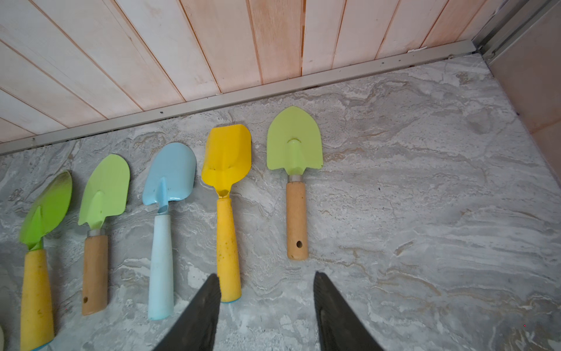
The distance separating the blue shovel located at (170, 179) from the fingertips is 8 inches.
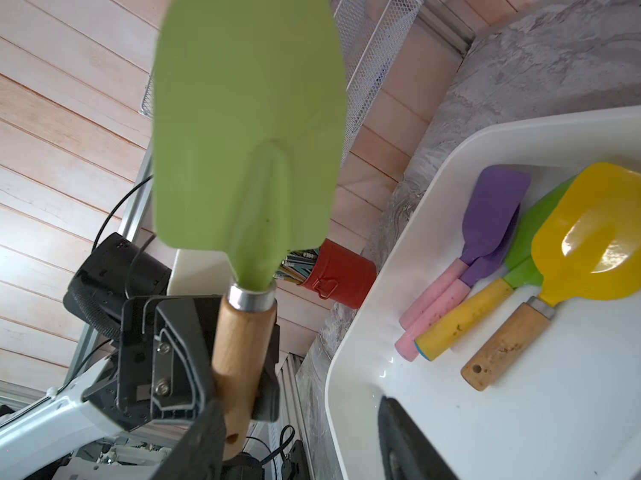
The distance separating the yellow shovel located at (624, 219) from the fingertips is 9 inches.
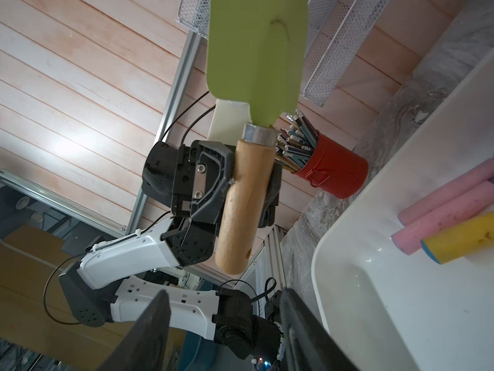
The distance separating the pink handle located at (466, 205) from the fingertips is 10 inches.
